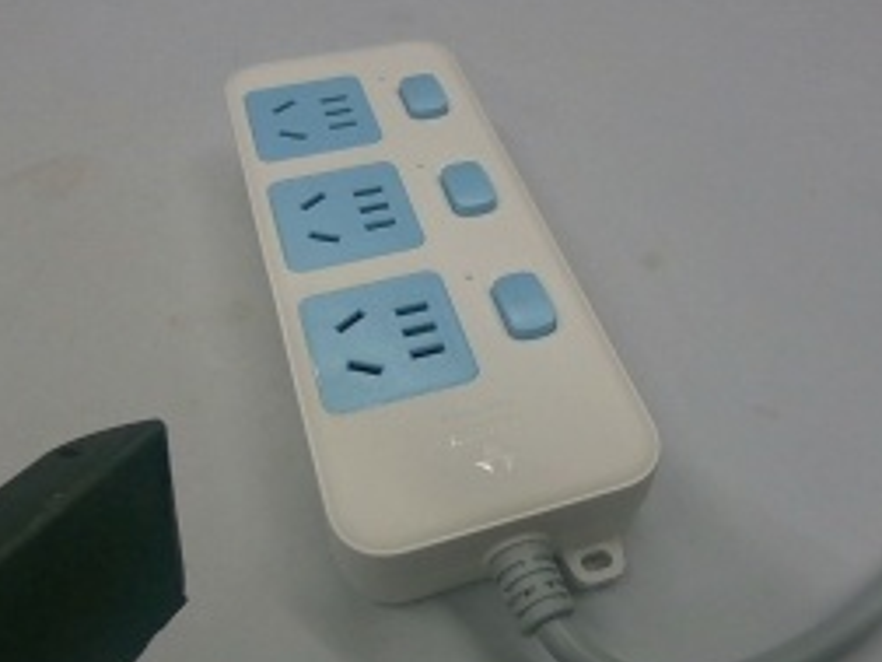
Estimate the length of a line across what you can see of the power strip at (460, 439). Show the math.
True size ≈ 7.7 cm
Endpoints: (336, 552), (593, 319)
Size in pixels = √((593 - 336)² + (552 - 319)²) = 347 px
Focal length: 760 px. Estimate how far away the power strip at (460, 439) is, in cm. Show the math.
Depth = focal length × true size / size in pixels = 760 × 7.7 / 347 = 16.9 cm
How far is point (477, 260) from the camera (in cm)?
18.5
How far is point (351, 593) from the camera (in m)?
0.167
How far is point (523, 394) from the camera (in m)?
0.163
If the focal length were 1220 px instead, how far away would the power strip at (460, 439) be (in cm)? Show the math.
Depth = focal length × true size / size in pixels = 1220 × 7.7 / 347 = 27.1 cm
